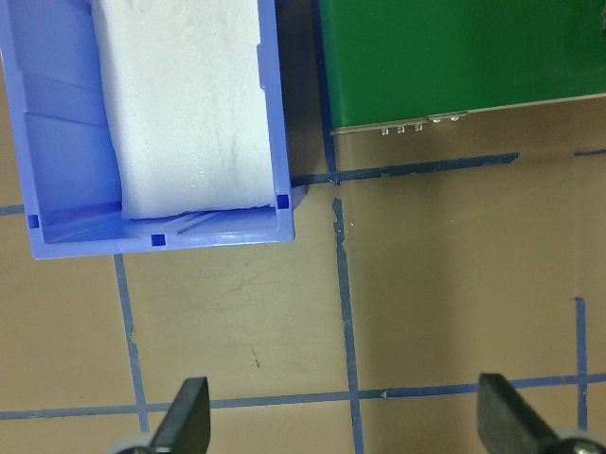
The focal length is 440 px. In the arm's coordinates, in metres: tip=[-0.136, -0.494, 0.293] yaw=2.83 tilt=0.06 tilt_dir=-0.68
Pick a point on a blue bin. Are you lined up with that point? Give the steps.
Blue bin: pixel (66, 155)
Going straight down, the gripper lands at: (335, 256)
Gap right in the image ≈ -0.222 m
Gap up in the image ≈ 0.103 m
Image right, in the arm's axes = (cos(yaw), sin(yaw)) = (cos(2.83), sin(2.83)) = (-0.952, 0.307)
Image up, in the arm's axes = (-sin(yaw), cos(yaw)) = (-0.307, -0.952)
Move = gap right * image right + gap up * image up = -0.222 * (-0.952, 0.307) + 0.103 * (-0.307, -0.952) = (0.180, -0.166) m
Target = tip + move = (-0.136, -0.494) + (0.180, -0.166) = (0.044, -0.660) m
Length of the move = sqrt(0.180^2 + (-0.166)^2) = 0.245 m
Lined up (within 0.02 m)? 0.245 >= 0.02, so no
